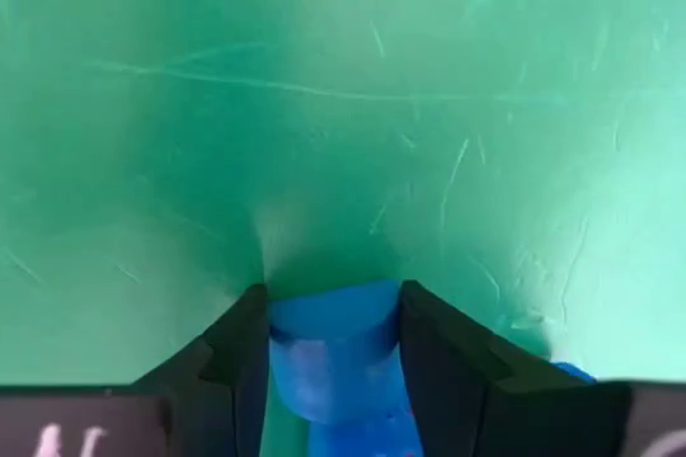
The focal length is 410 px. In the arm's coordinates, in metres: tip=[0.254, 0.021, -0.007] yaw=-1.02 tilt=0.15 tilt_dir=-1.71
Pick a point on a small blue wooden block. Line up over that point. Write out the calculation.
Small blue wooden block: pixel (337, 362)
Going straight down, the gripper lands at: (325, 300)
Error right in the picture ≈ 0.000 m
Error up in the picture ≈ -0.007 m
Picture right, in the arm's axes = (cos(yaw), sin(yaw)) = (cos(-1.02), sin(-1.02)) = (0.523, -0.852)
Picture up, in the arm's axes = (-sin(yaw), cos(yaw)) = (0.852, 0.523)
Move = error right × picture right + error up × picture up = 0.000 × (0.523, -0.852) + (-0.007) × (0.852, 0.523) = (-0.006, -0.004) m
New position = tip + move = (0.254, 0.021) + (-0.006, -0.004) = (0.248, 0.017) m
Length of the move = √((-0.006)² + (-0.004)²) = 0.007 m
Lined up before moving (within 0.02 m)? 0.007 < 0.02, so yes
